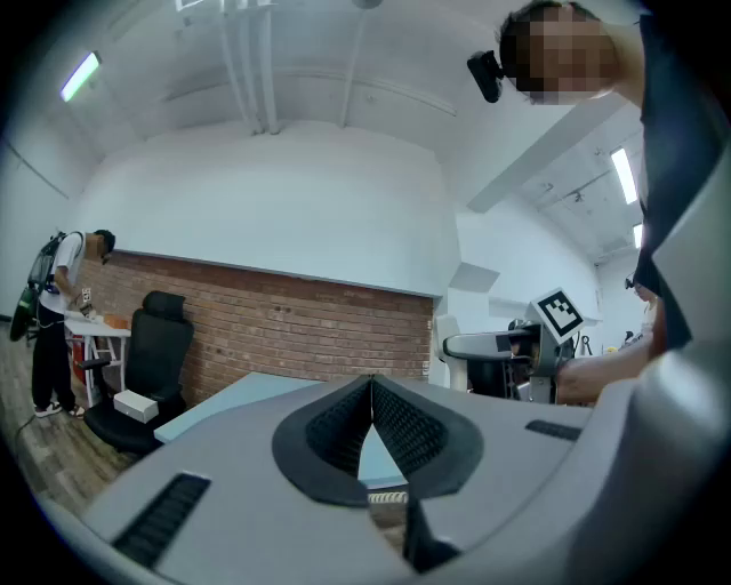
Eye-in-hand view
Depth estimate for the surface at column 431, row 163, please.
60.9 in.
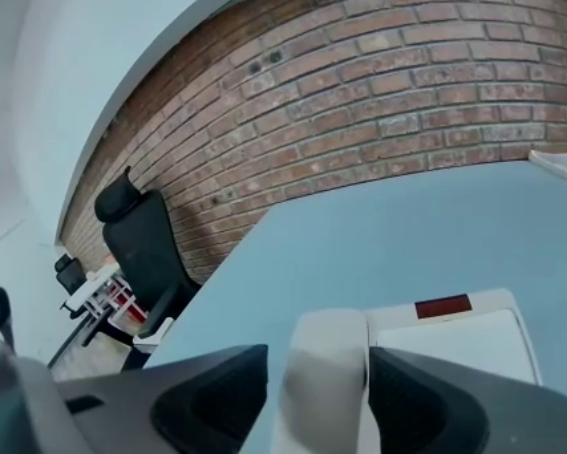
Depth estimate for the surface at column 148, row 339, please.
25.8 in.
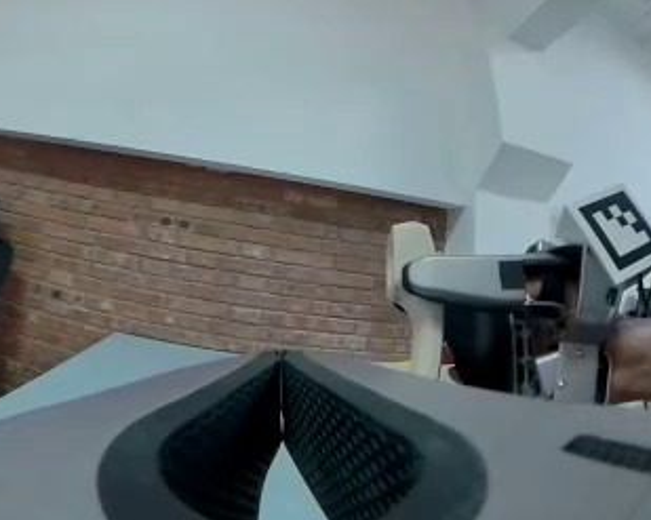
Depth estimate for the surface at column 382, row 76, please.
45.5 in.
